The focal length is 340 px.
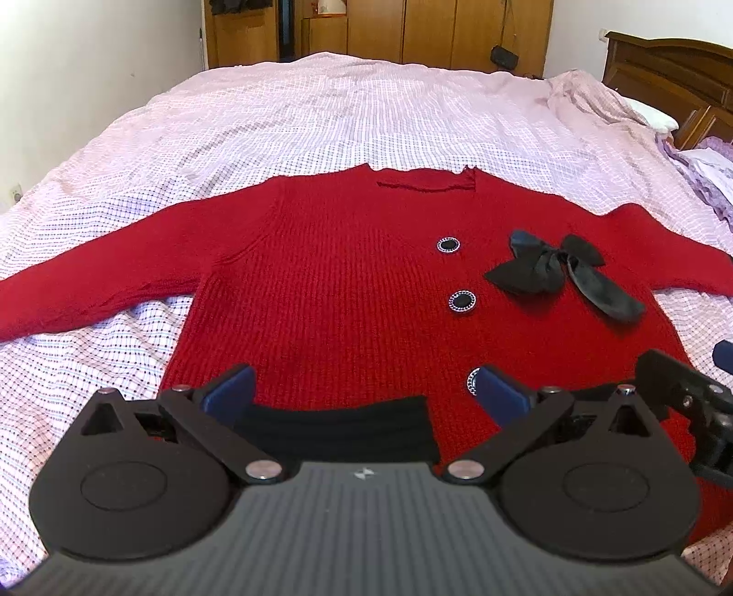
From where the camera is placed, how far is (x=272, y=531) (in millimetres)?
45

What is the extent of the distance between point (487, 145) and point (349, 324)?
419 mm

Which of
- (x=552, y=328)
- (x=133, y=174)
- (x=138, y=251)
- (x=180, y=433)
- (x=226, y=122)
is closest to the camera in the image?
(x=180, y=433)

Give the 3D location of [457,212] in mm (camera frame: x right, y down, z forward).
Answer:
(108, -95, 382)

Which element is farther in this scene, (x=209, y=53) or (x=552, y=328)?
(x=209, y=53)

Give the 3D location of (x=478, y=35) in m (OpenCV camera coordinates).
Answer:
(0.908, -2.052, 2.061)

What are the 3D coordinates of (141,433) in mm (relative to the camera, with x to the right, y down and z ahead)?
(-54, 34, 68)

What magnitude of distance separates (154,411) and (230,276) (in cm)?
21.9

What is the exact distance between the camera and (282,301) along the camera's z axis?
0.276 metres

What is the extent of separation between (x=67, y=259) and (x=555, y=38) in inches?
126.27

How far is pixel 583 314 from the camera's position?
271 mm

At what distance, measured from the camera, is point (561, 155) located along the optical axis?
55.4 centimetres

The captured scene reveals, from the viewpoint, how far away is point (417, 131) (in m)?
0.552

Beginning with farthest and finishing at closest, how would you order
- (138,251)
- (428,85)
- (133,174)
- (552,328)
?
(428,85)
(133,174)
(138,251)
(552,328)

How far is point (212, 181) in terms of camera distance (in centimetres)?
40.9

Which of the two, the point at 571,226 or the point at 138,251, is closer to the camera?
the point at 138,251

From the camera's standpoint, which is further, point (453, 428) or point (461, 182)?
point (461, 182)

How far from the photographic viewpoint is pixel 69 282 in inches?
10.80

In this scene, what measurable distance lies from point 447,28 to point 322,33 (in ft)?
3.278

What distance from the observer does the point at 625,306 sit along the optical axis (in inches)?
10.80

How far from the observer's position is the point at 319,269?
11.99 inches

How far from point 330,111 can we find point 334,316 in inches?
22.33
